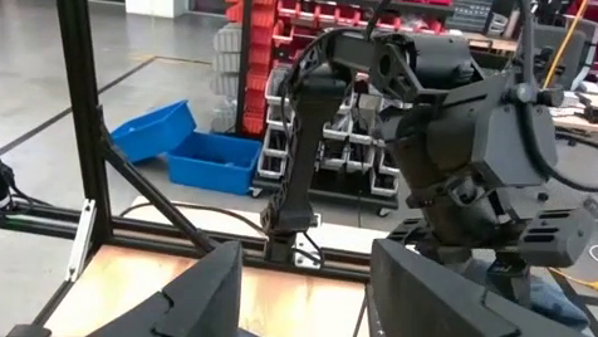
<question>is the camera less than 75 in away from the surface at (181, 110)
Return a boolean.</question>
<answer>False</answer>
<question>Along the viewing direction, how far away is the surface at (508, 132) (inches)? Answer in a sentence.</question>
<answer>From the viewpoint of this photo, the surface at (508, 132) is 11.6 in away.</answer>
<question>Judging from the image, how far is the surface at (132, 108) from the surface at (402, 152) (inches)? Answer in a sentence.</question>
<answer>The direct distance between the surface at (132, 108) and the surface at (402, 152) works out to 133.4 in.</answer>
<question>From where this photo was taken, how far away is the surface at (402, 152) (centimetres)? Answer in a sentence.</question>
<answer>From the lens, the surface at (402, 152) is about 37.4 cm away.</answer>
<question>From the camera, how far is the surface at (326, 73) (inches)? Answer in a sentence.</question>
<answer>The depth of the surface at (326, 73) is 22.4 in.</answer>
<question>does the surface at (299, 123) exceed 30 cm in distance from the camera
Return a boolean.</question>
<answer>True</answer>
